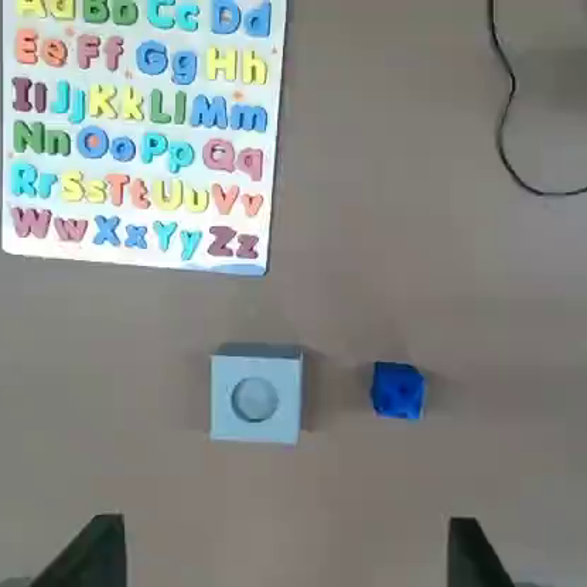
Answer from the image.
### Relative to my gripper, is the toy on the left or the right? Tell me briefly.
I'm going with right.

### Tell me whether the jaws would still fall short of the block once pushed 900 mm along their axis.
no

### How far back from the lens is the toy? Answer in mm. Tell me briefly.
About 563 mm from the camera.

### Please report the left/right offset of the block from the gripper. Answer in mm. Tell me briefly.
That's 65 mm to the left.

